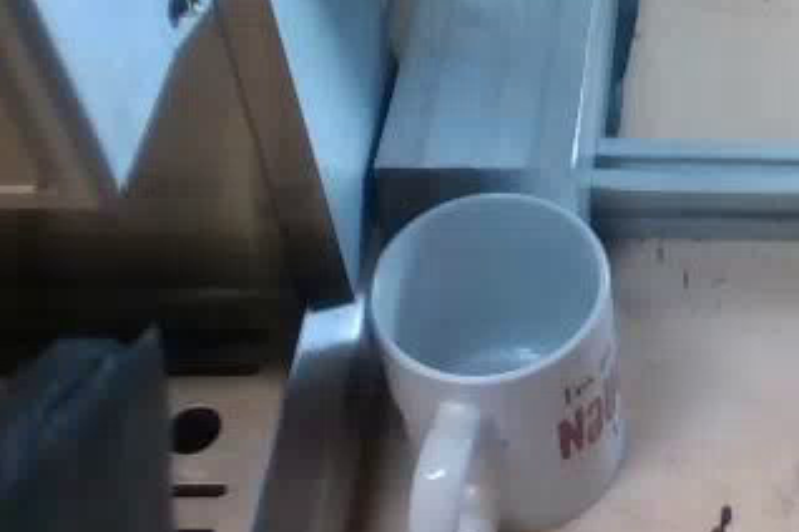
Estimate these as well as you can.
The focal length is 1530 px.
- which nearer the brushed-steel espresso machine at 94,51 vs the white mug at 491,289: brushed-steel espresso machine
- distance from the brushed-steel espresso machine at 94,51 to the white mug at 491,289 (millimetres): 230
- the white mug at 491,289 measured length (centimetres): 11.8
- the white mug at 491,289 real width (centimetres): 7.4
